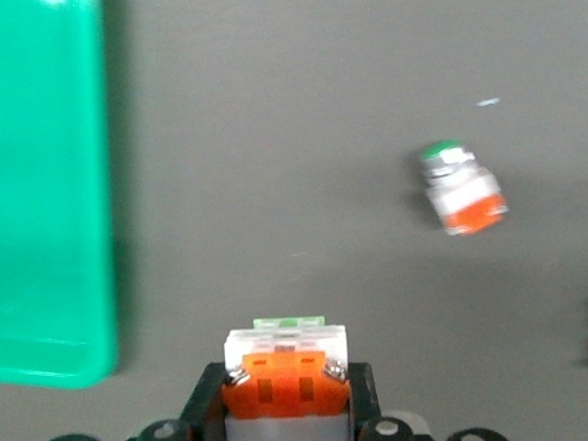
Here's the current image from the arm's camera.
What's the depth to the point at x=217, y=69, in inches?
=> 13.5 inches
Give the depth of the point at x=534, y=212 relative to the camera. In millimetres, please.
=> 360 millimetres
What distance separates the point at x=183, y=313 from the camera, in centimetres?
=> 40.8 centimetres
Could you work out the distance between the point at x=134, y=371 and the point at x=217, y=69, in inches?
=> 10.3 inches
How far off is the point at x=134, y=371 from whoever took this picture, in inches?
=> 17.0 inches
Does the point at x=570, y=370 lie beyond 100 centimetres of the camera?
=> No
